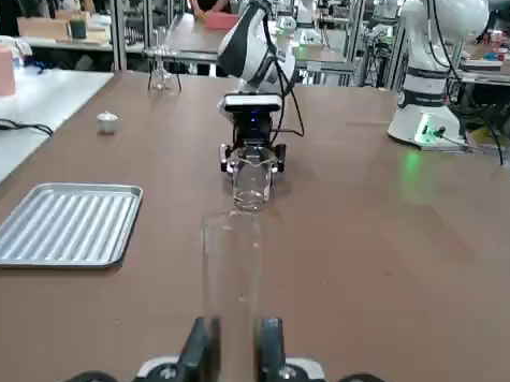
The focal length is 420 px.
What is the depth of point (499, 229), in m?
0.799
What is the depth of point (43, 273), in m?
0.577
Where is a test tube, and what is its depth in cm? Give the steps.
Position in the image: (232, 249)
Endpoints: (206, 325), (255, 325)
Apparent size = 255 − 206 = 49 px
Physical size ≈ 1.6 cm
Depth = focal length × physical size ÷ apparent size = 420 × 1.6 ÷ 49 = 13.7 cm
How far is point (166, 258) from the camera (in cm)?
63.1
